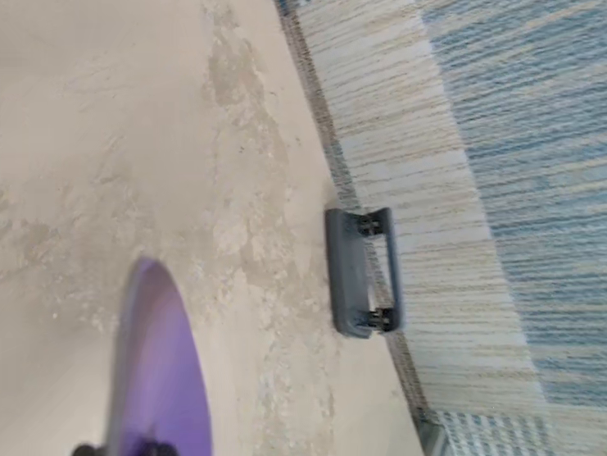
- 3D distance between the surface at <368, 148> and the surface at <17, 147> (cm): 42.6
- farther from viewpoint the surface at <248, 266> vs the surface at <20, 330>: surface at <248, 266>
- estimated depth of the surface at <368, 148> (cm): 62.0
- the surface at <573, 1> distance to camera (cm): 51.5
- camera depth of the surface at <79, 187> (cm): 27.8
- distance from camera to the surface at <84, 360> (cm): 26.6
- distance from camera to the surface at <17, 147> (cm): 24.6
